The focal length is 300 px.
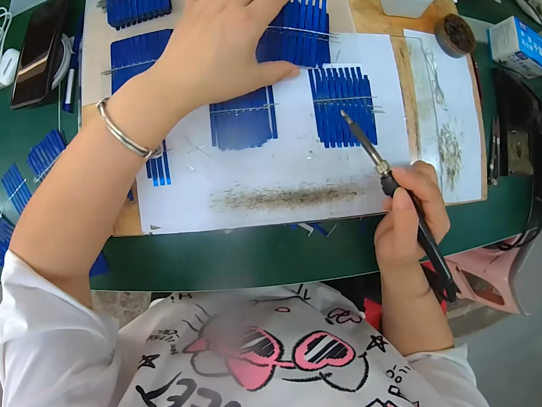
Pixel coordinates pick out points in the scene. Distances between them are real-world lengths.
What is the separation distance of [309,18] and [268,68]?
0.07 meters

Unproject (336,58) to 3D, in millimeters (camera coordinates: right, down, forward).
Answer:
(73, -149, 282)

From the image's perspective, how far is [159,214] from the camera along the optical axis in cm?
29.2

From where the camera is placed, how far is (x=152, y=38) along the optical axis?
260 mm

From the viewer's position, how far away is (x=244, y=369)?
23.3 cm

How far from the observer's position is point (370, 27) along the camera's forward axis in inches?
11.40

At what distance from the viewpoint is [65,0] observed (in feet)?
0.85

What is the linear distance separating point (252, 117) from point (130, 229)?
17.3 centimetres

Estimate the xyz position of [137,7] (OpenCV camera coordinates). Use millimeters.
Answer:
(-137, -209, 245)

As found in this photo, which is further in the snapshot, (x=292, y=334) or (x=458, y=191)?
(x=458, y=191)

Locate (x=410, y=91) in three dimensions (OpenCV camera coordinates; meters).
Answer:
(0.164, -0.124, 0.299)

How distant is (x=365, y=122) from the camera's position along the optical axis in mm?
295

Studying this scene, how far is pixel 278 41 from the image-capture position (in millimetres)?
247

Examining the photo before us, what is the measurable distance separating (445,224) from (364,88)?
161 mm

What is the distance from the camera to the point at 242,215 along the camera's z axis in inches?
11.78

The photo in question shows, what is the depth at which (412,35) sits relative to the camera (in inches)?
11.48

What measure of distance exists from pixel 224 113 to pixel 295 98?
0.240 feet

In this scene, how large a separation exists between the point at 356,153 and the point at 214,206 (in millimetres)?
156

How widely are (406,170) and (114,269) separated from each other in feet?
1.11
